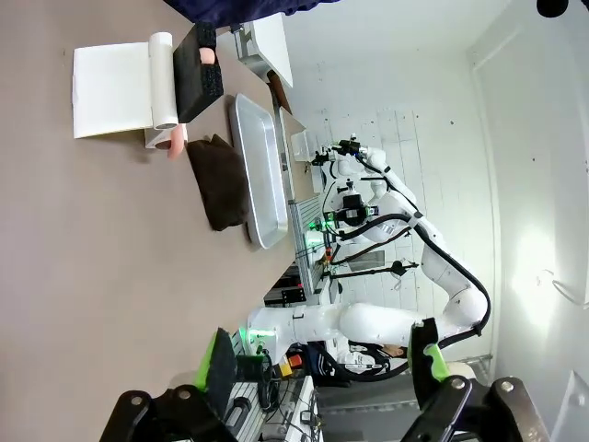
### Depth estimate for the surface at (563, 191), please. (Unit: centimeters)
213.4

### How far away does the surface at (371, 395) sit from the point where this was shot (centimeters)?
370.2

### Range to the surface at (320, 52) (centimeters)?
360.6

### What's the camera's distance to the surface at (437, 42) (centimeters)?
319.9

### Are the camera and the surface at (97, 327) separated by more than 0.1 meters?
Yep.

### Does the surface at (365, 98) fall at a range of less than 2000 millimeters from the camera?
Nope.

